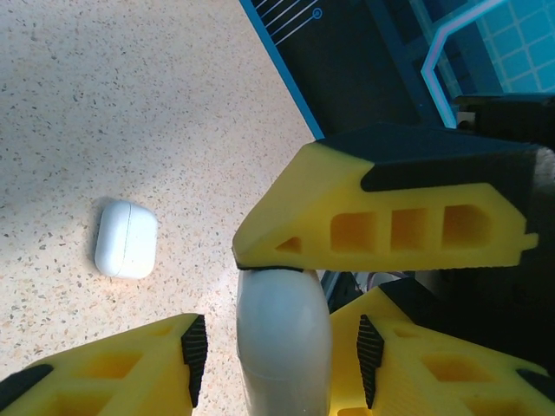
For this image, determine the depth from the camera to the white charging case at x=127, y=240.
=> 25.0 centimetres
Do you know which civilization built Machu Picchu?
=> The Inca
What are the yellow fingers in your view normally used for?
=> They are used for gripping and holding objects.
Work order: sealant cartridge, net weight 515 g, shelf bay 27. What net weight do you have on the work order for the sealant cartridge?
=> The net weight listed is 515 g.
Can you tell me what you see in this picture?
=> I see yellow gripper fingers around a smooth white object, with a small white rounded case on a pale speckled surface and a black and blue item near the top.
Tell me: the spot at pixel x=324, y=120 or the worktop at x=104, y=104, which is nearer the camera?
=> the worktop at x=104, y=104
